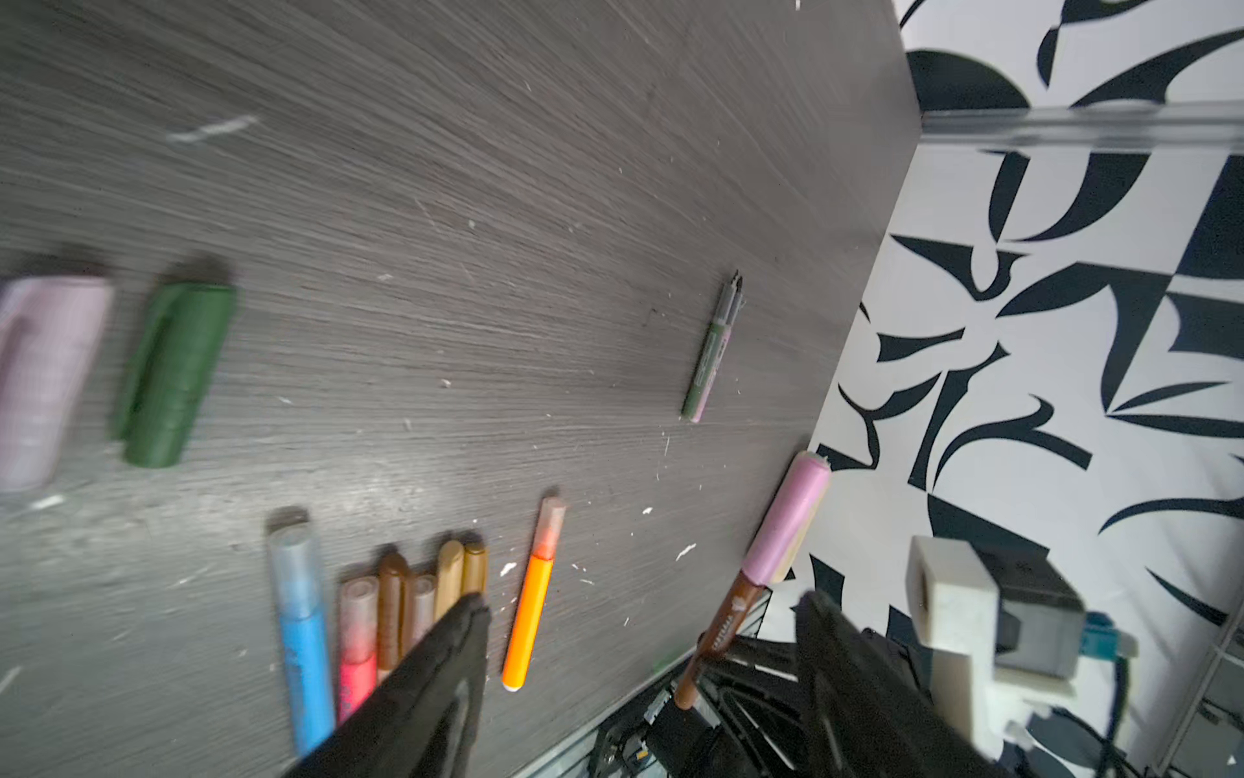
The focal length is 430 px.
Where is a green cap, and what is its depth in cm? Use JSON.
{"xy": [192, 309], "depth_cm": 13.3}
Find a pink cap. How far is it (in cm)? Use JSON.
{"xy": [805, 482], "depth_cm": 59.6}
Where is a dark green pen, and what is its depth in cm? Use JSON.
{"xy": [732, 293], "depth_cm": 36.0}
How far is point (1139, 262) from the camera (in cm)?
51.5
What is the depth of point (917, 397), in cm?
64.1
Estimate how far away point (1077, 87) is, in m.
0.513
